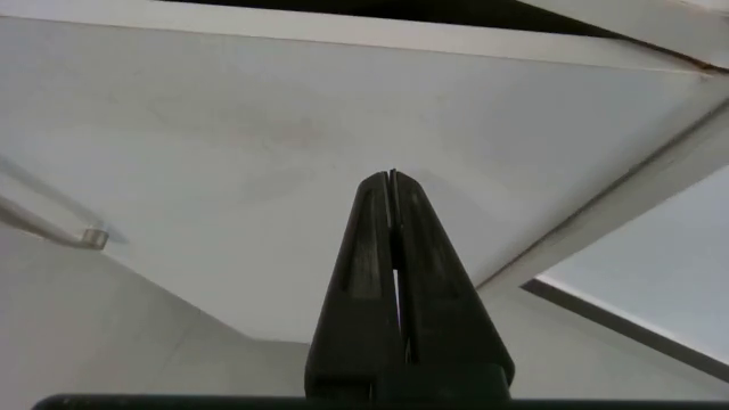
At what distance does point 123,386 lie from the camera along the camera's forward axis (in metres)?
0.71

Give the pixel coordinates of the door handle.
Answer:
(51, 222)

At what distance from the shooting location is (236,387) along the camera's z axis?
2.346 feet

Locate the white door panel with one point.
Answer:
(228, 125)
